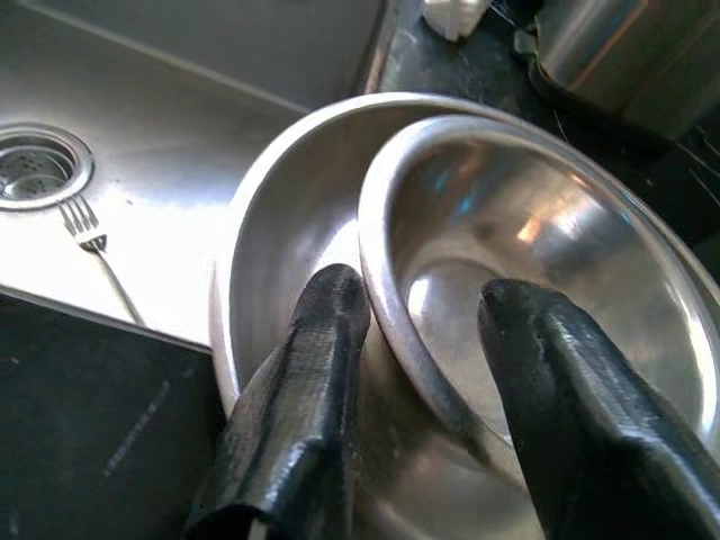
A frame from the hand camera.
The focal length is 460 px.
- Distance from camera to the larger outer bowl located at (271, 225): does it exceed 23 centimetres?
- No.
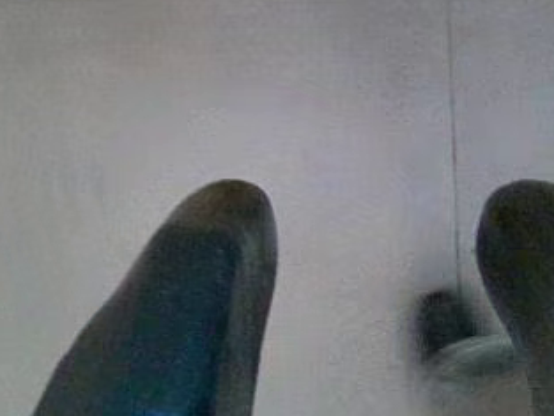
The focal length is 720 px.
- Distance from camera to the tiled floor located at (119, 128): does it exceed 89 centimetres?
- No.
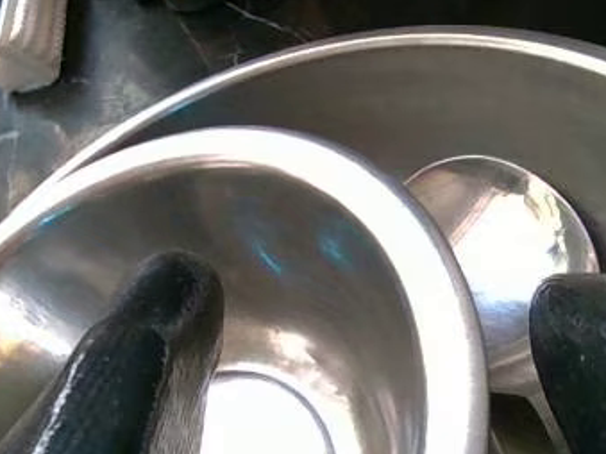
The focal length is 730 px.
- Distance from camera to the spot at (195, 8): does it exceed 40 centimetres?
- No.
